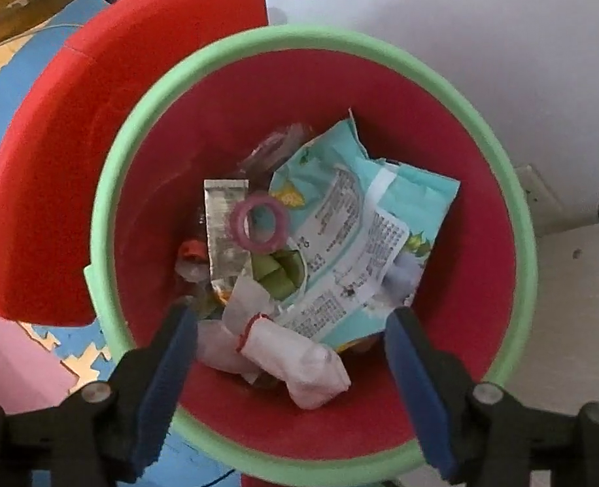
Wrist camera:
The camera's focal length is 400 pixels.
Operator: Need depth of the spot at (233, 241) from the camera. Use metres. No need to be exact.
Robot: Roughly 0.31 m from the viewpoint.
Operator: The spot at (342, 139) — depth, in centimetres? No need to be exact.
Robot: The depth is 27 cm.
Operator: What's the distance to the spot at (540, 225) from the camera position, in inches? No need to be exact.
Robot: I'd say 18 in.
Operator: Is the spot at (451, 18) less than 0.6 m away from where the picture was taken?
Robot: Yes
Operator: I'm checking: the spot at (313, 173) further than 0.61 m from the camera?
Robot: No
